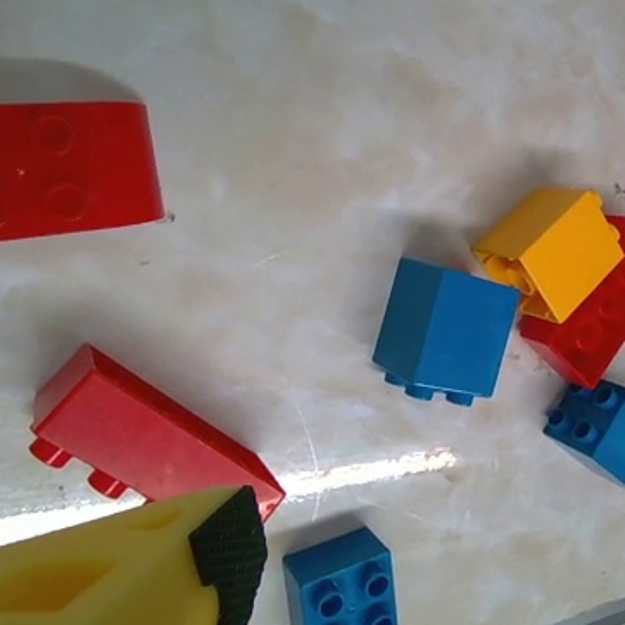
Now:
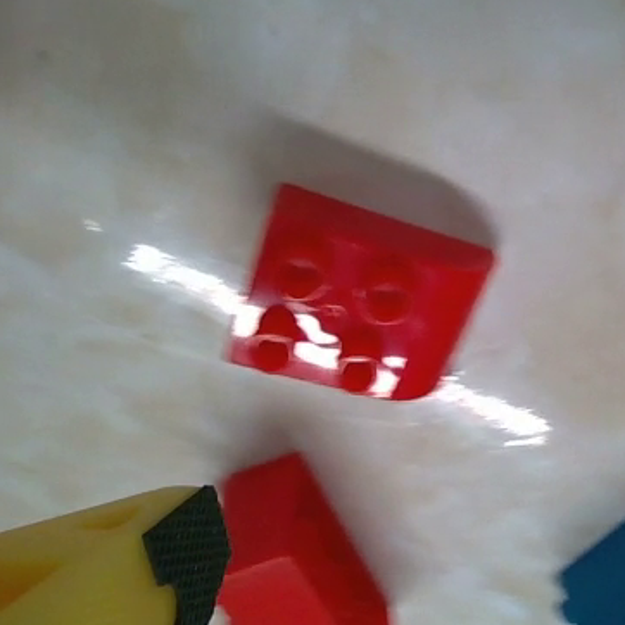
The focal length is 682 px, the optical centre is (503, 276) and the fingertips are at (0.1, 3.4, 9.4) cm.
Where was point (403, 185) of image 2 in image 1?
[34, 79]
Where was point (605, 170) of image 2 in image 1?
[188, 13]
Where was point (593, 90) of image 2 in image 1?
out of view
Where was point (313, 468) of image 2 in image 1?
[108, 349]
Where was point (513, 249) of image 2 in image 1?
[156, 97]
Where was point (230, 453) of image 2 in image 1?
[29, 371]
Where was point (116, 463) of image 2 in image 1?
out of view
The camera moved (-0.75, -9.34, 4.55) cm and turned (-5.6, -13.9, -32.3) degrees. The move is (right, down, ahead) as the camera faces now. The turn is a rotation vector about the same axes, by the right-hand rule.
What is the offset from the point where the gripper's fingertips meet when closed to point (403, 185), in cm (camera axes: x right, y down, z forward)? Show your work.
Match in image 1: (34, 79)
Lens distortion: small
Without the rotation = (34, 79) rotated by (5.6, 13.9, 32.3) degrees = (401, -136)
Shift in y = -136 - 185 = -321 px
Pixels from centre = -136 - 276 = -412 px
Depth = (focal length * move down - pixels from centre * move ahead) / shift = (682 * (-9.34) - (-412) * 4.55) / (-321) = (-6369.88 - (-1874.6)) / (-321) = -4495.28 / (-321) = 14.0 cm
Right of the camera = (x - centre x) * depth / focal length = (403 - 503) * 14.0 / 682 = -2.1 cm
Down from the camera = (y - centre y) * depth / focal length = (185 - 276) * 14.0 / 682 = -1.9 cm
From the fingertips = (right, down, depth) - fingertips = (-2.1, -1.9, 14.0) - (0.1, 3.4, 9.4) = (-2.2, -5.3, 4.6) cm
Between the fingers? no
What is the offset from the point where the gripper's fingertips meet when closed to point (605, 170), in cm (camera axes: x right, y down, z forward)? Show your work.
Match in image 1: (188, 13)
Lens distortion: small
Without the rotation = (188, 13) rotated by (5.6, 13.9, 32.3) degrees = (555, -133)
Shift in y = -133 - 170 = -303 px
Pixels from centre = -133 - 276 = -409 px
Depth = (focal length * move down - pixels from centre * move ahead) / shift = (682 * (-9.34) - (-409) * 4.55) / (-303) = (-6369.88 - (-1860.95)) / (-303) = -4508.93 / (-303) = 14.9 cm
Right of the camera = (x - centre x) * depth / focal length = (605 - 503) * 14.9 / 682 = 2.2 cm
Down from the camera = (y - centre y) * depth / focal length = (170 - 276) * 14.9 / 682 = -2.3 cm
From the fingertips = (right, down, depth) - fingertips = (2.2, -2.3, 14.9) - (0.1, 3.4, 9.4) = (2.1, -5.7, 5.5) cm
Between the fingers? no
